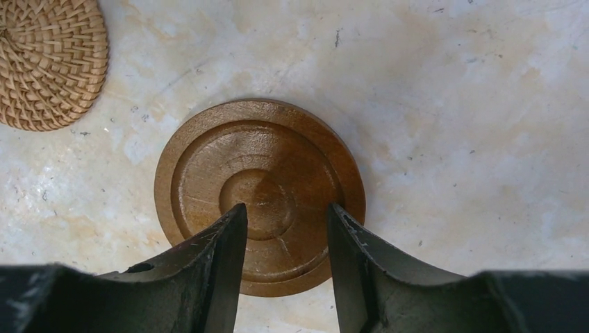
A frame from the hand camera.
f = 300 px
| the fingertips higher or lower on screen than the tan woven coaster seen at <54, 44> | lower |
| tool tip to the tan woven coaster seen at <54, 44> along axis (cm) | 6 |
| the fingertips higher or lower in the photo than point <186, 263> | higher |
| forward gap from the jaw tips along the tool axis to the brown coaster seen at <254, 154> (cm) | 2 |
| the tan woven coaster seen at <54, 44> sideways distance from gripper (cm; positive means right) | -11 |
